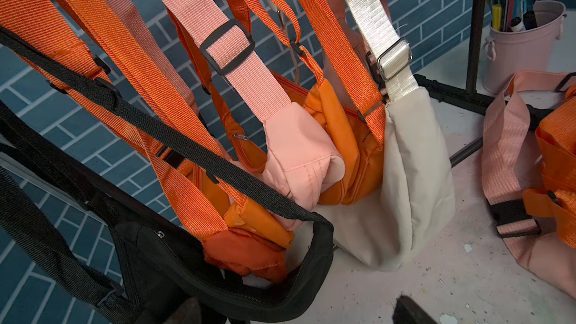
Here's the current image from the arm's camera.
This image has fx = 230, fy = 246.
What side-to-side motion aligns the claw with the cream bag near (411, 176) in inches?
right: 4.8 in
